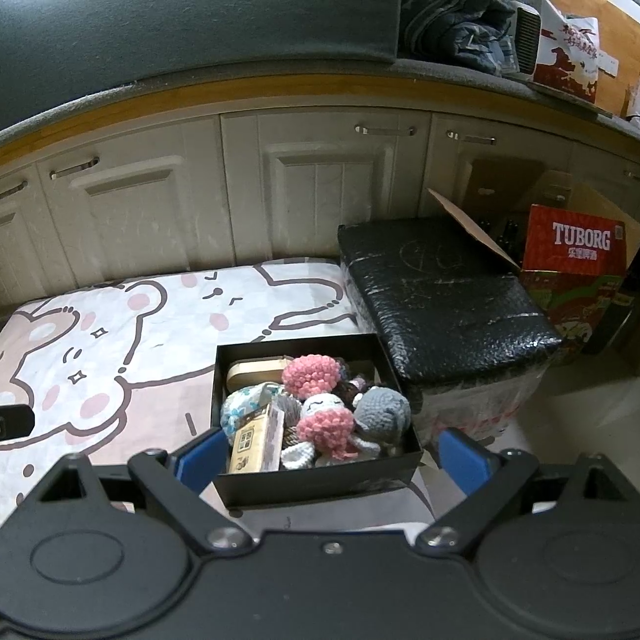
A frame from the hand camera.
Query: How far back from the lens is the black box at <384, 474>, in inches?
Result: 13.3 inches
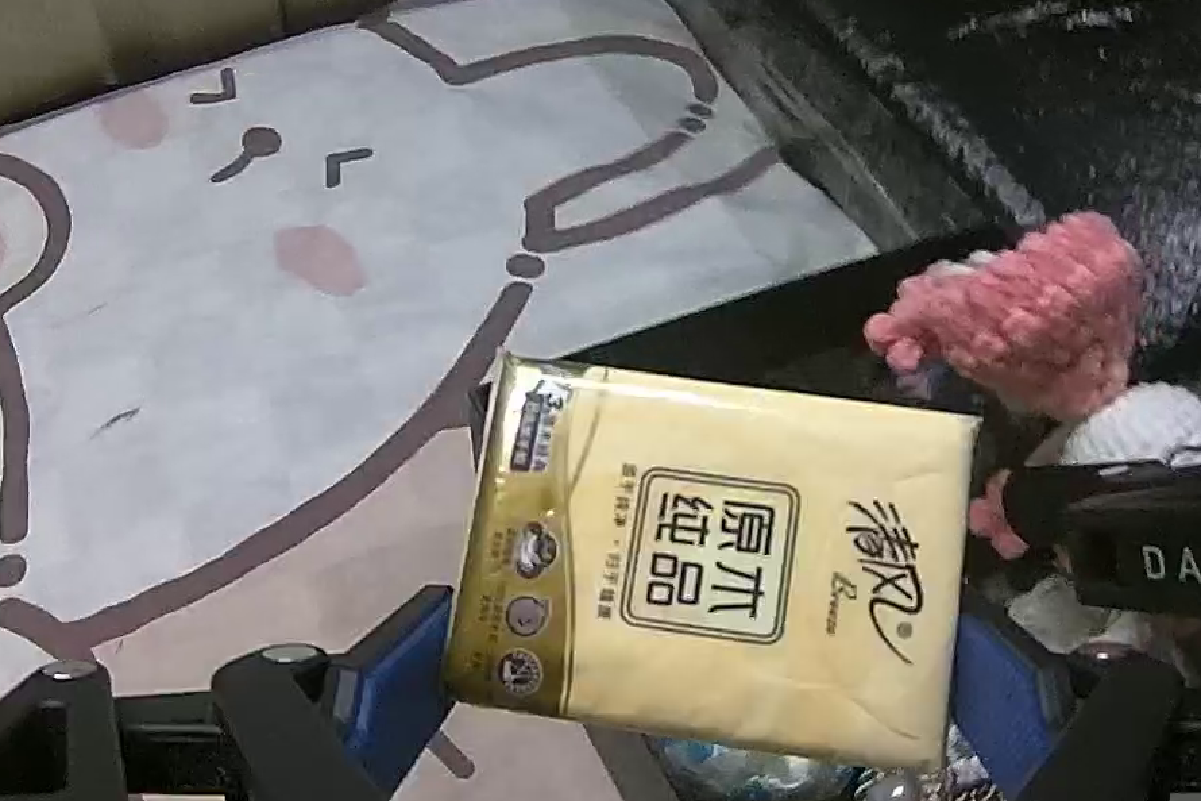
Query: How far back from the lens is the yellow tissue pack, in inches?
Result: 5.3 inches
